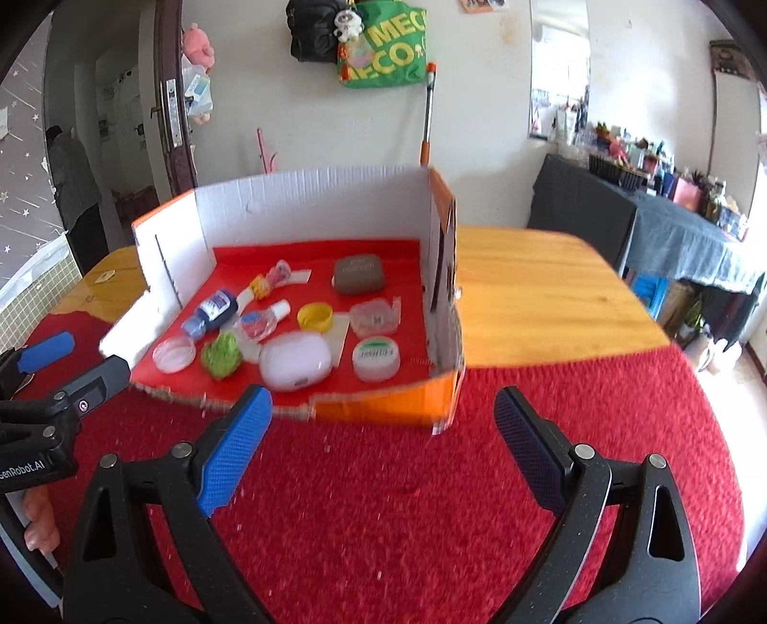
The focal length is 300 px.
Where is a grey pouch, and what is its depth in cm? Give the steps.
Location: (358, 273)
Edge pixels: (332, 277), (384, 271)
Size in the image = √((384 - 332)² + (277 - 271)²) = 52 px
True size ≈ 5.0 cm
Depth = focal length · true size / size in the image = 300 · 5.0 / 52 = 28.8 cm
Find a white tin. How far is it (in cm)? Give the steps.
Location: (377, 357)
Edge pixels: (352, 359), (400, 359)
Size in the image = 400 - 352 = 48 px
True size ≈ 3.2 cm
Depth = focal length · true size / size in the image = 300 · 3.2 / 48 = 20.0 cm
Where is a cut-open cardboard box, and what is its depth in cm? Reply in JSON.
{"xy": [312, 196], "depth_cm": 29.8}
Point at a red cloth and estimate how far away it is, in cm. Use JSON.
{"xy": [393, 504], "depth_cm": 13.6}
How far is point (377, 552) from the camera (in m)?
0.11
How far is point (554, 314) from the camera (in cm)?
26.5
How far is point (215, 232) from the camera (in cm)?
31.8
